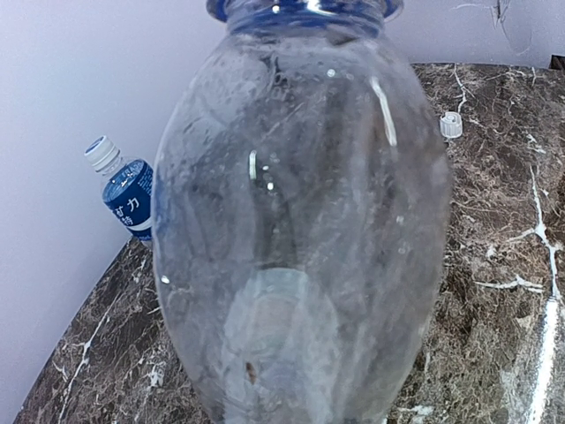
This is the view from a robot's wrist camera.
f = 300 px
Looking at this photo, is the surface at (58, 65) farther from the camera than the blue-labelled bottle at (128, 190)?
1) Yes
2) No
1
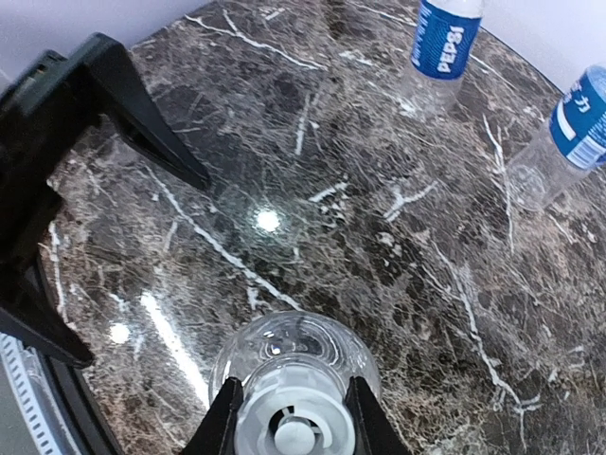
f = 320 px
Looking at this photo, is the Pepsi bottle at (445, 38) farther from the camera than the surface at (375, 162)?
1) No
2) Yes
1
